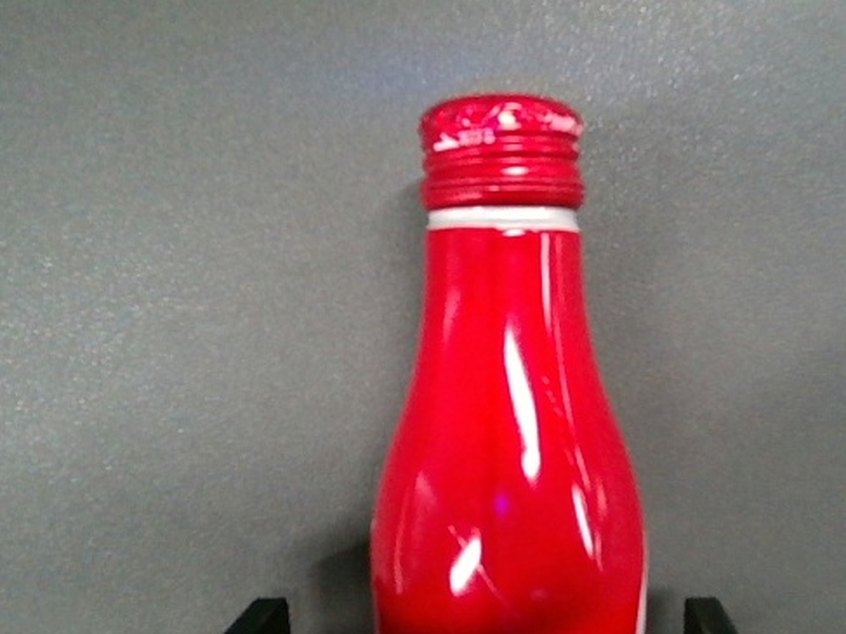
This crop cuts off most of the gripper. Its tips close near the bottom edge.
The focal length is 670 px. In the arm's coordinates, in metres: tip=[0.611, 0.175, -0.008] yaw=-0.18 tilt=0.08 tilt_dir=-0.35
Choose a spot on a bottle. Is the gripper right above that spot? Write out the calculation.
Bottle: pixel (508, 537)
Spot straight below the gripper: (480, 611)
Gap right in the picture ≈ 0.005 m
Gap up in the picture ≈ 0.032 m
Picture right, in the arm's axes = (cos(yaw), sin(yaw)) = (cos(-0.18), sin(-0.18)) = (0.984, -0.179)
Picture up, in the arm's axes = (-sin(yaw), cos(yaw)) = (0.179, 0.984)
Move = gap right · picture right + gap up · picture up = 0.005 · (0.984, -0.179) + 0.032 · (0.179, 0.984) = (0.011, 0.031) m
Target = tip + move = (0.611, 0.175) + (0.011, 0.031) = (0.622, 0.206) m
Distance to move = √(0.011² + 0.031²) = 0.033 m
Lined up (within 0.02 m)? 0.033 ≥ 0.02, so no
